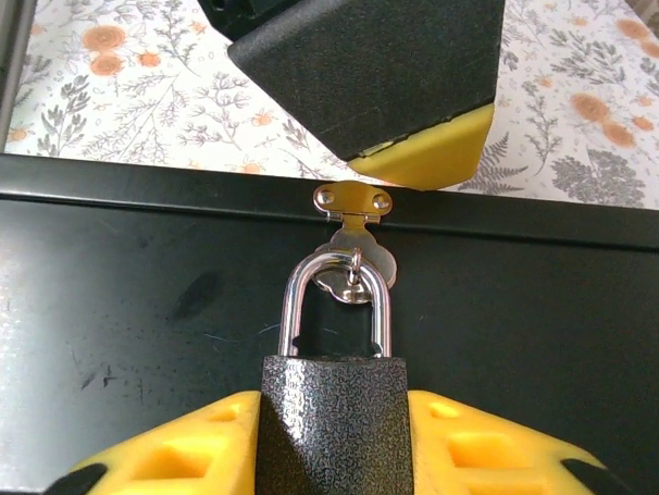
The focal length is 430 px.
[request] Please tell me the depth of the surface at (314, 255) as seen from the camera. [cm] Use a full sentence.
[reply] The distance between the lens and the surface at (314, 255) is 11.0 centimetres.
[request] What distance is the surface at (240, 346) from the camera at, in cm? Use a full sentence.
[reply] In this image, the depth of the surface at (240, 346) is roughly 11.0 centimetres.
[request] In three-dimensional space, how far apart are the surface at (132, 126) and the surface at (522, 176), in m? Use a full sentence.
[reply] The direct distance between the surface at (132, 126) and the surface at (522, 176) works out to 0.346 metres.
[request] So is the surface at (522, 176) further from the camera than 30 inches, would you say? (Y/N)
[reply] N
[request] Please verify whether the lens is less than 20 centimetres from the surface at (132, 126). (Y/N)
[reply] N
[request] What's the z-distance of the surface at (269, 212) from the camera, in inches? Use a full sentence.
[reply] The surface at (269, 212) lies at roughly 4.9 inches from the camera.
